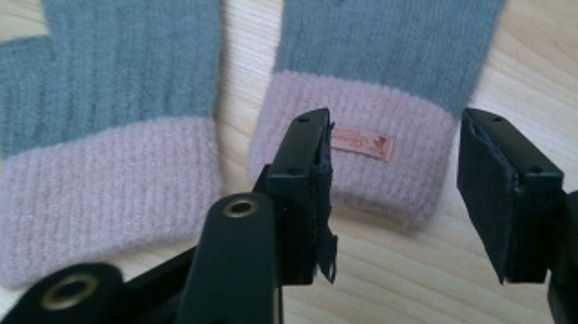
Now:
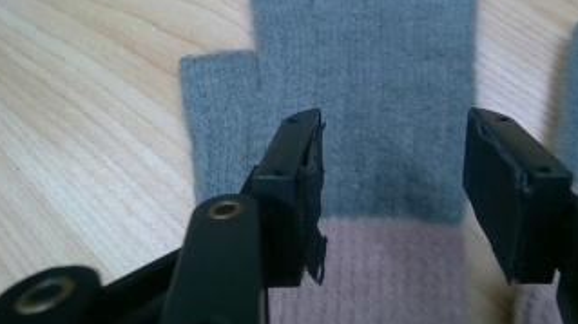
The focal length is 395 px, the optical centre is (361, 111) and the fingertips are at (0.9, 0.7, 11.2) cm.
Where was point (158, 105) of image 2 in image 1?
out of view
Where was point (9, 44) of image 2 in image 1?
out of view
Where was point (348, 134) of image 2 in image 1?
[118, 73]
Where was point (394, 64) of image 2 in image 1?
[157, 22]
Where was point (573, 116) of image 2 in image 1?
[287, 31]
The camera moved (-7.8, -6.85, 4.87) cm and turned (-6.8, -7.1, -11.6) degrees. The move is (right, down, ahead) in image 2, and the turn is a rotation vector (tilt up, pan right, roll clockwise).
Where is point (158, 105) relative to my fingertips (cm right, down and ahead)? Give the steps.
Same point in image 1: out of view, so can't triangulate
Depth ≈ 15.2 cm
Right of the camera = (x − centre x) × depth ÷ focal length = (158 − 361) × 15.2 ÷ 395 = -7.8 cm
Down from the camera = (y − centre y) × depth ÷ focal length = (105 − 111) × 15.2 ÷ 395 = -0.2 cm
Offset = (right, down, depth) − fingertips = (-7.8, -0.2, 15.2) − (0.9, 0.7, 11.2) = (-8.7, -0.9, 4.0) cm
Between the fingers? no
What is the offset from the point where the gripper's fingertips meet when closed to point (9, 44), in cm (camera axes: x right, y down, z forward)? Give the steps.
Same point in image 1: out of view, so can't triangulate
Depth ≈ 16.2 cm
Right of the camera ≈ -14.6 cm
Down from the camera ≈ -2.8 cm
Offset = (right, down, depth) − fingertips = (-14.6, -2.8, 16.2) − (0.9, 0.7, 11.2) = (-15.5, -3.5, 5.0) cm
Between the fingers? no
